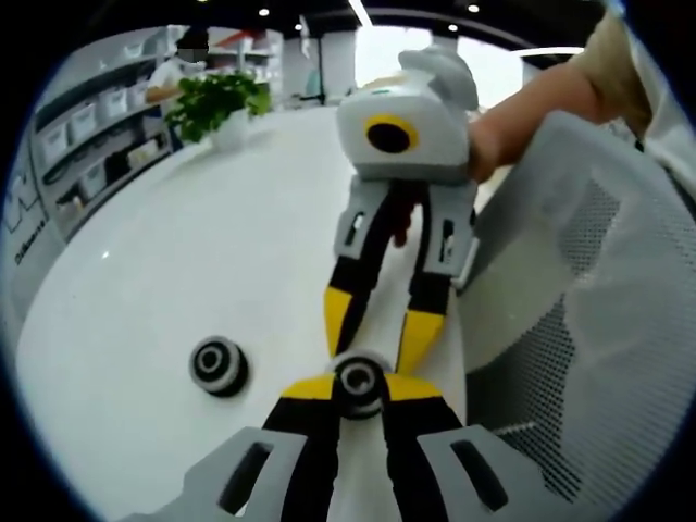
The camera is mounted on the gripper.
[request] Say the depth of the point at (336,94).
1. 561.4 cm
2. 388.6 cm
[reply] 2. 388.6 cm
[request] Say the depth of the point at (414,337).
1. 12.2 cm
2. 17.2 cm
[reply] 1. 12.2 cm
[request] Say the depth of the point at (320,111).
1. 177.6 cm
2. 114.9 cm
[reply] 2. 114.9 cm
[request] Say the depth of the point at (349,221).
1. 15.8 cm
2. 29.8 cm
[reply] 1. 15.8 cm
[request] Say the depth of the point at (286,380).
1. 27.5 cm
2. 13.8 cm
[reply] 2. 13.8 cm
